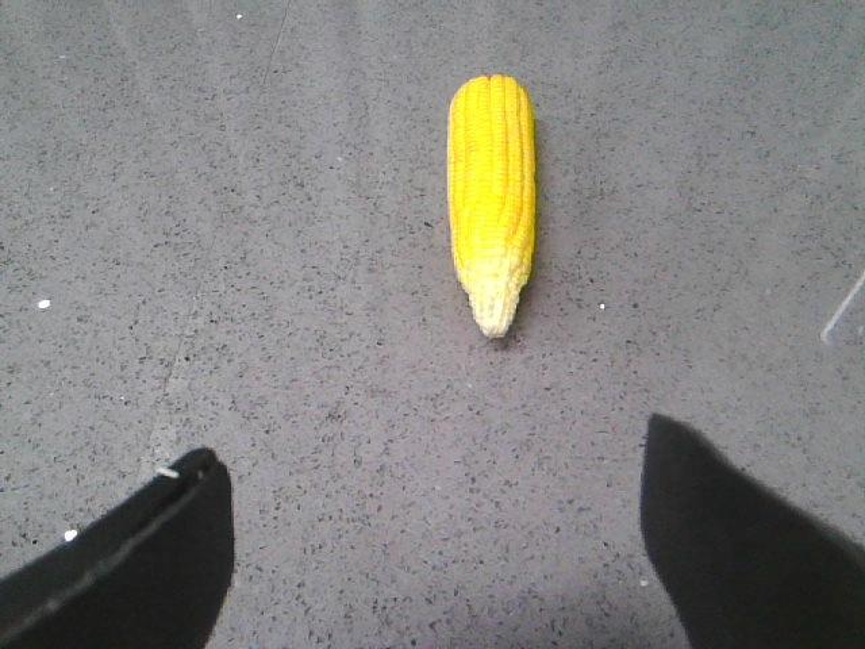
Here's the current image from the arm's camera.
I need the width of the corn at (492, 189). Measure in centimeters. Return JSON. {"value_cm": 4.7}
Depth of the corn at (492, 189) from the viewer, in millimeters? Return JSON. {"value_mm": 345}
